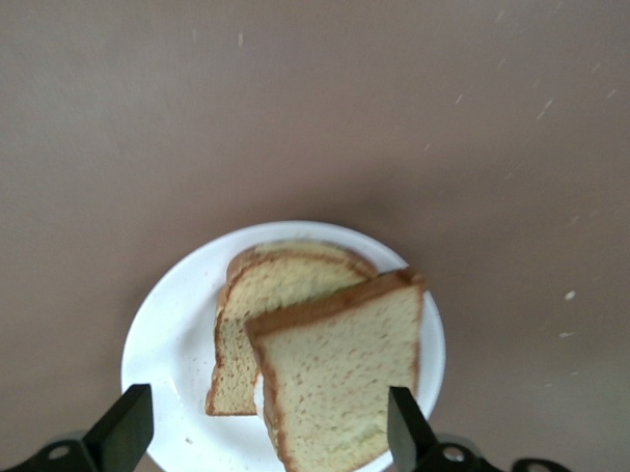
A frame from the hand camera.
- Whether the plate near (168,354) is to the gripper's right. True or false?
- False.
- Could you estimate how far the plate near (168,354) is from the camera, in millimeters? Roughly is fine. Spell it out.
- Two hundred seventy-three millimetres.
